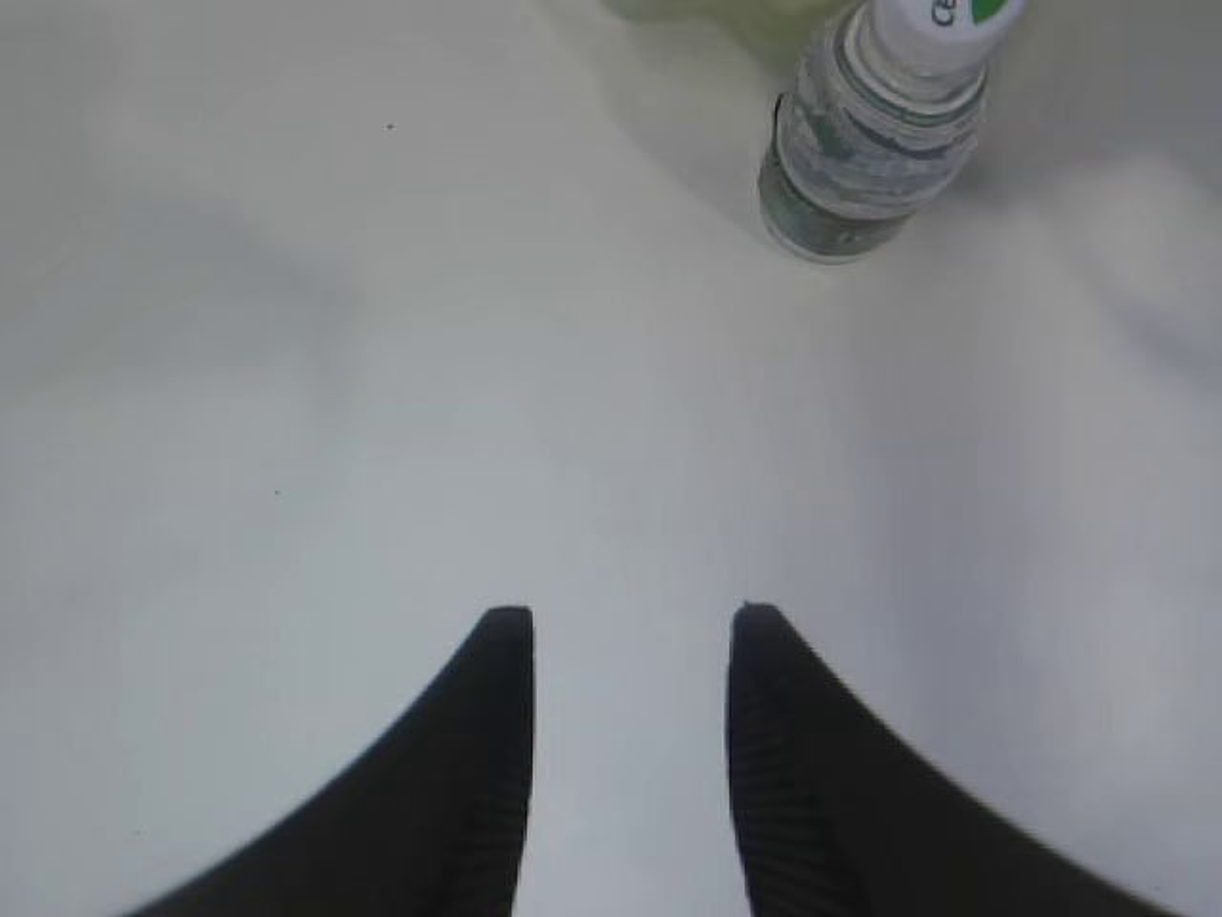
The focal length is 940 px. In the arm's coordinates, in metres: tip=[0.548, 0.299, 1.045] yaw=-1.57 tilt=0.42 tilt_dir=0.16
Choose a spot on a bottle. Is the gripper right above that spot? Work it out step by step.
Bottle: at (875, 123)
Going straight down, the gripper lands at: (665, 543)
Error right in the image ≈ 0.058 m
Error up in the image ≈ 0.124 m
Image right, in the arm's axes = (cos(yaw), sin(yaw)) = (cos(-1.57), sin(-1.57)) = (0.001, -1.000)
Image up, in the arm's axes = (-sin(yaw), cos(yaw)) = (1.000, 0.001)
Move = error right × image right + error up × image up = 0.058 × (0.001, -1.000) + 0.124 × (1.000, 0.001) = (0.124, -0.058) m
Target = tip + move = (0.548, 0.299) + (0.124, -0.058) = (0.672, 0.241) m
Distance to move = √(0.124² + (-0.058)²) = 0.137 m
Lined up (within 0.02 m)? 0.137 ≥ 0.02, so no
